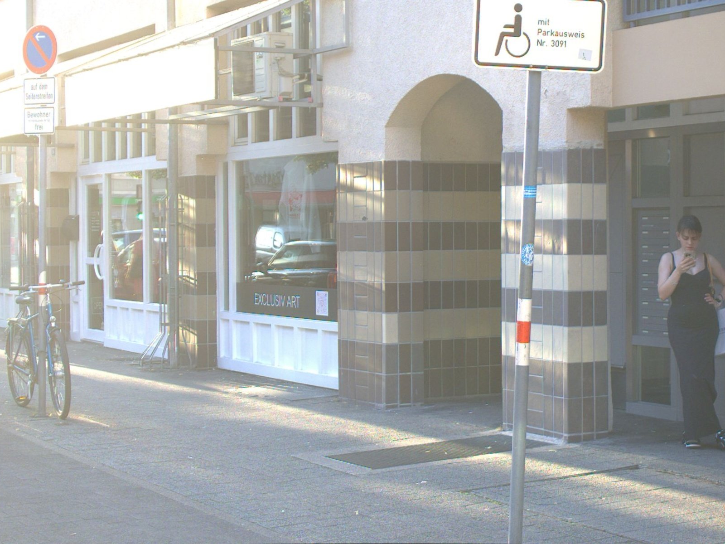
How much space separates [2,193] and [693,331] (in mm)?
15963

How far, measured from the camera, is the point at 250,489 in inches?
383

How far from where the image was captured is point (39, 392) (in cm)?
1360

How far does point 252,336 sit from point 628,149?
205 inches

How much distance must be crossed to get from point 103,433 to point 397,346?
2.46 meters

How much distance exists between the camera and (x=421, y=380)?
12869 mm

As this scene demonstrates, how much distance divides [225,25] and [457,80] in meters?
3.91

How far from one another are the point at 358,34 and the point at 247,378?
4331 mm

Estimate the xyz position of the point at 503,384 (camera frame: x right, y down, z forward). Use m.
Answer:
(1.23, 0.98, 13.57)

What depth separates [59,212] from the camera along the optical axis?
819 inches

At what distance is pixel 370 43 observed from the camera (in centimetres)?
1305

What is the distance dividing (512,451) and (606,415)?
696 millimetres

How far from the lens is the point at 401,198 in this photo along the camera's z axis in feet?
41.9

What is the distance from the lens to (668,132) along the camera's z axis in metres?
11.8

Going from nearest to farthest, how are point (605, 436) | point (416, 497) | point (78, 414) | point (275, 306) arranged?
point (416, 497), point (605, 436), point (78, 414), point (275, 306)

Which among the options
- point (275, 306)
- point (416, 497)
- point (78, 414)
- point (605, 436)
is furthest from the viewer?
point (275, 306)

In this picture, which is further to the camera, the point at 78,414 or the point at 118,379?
the point at 118,379

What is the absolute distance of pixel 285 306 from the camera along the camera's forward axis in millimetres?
15246

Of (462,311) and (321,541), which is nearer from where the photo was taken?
(321,541)

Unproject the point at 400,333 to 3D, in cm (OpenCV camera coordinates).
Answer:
(31, 50, 1278)

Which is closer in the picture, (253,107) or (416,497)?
(416,497)

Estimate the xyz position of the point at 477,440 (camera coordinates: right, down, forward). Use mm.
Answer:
(839, 1220, 11276)

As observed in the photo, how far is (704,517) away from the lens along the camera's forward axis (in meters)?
8.36
